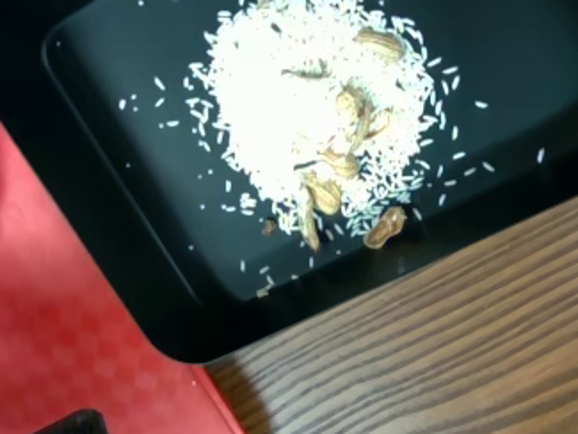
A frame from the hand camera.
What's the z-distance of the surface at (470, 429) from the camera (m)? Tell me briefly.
About 0.316 m.
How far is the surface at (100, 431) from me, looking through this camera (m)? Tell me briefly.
Looks like 0.099 m.
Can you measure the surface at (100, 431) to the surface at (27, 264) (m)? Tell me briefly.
0.269 m
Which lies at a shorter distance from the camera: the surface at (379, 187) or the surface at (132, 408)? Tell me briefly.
The surface at (379, 187) sits closer.
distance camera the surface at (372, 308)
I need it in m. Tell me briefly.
I'd say 0.308 m.
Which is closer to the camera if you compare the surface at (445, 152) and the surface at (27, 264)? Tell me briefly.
The surface at (445, 152), it seems.
